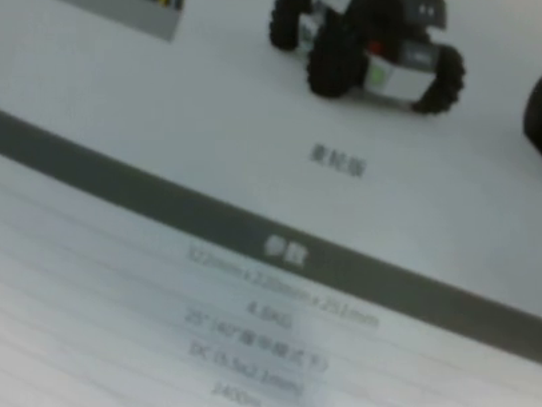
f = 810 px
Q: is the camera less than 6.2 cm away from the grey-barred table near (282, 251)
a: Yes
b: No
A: b
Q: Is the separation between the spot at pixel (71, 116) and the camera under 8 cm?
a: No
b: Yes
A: a
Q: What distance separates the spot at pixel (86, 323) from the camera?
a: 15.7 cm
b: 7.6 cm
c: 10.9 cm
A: a
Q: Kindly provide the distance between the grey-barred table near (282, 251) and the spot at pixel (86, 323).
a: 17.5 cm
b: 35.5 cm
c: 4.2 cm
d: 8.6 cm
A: c
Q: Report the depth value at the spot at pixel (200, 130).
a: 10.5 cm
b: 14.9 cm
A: b
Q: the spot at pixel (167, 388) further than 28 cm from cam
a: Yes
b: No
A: b
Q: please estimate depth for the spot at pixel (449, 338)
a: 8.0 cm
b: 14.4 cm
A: b
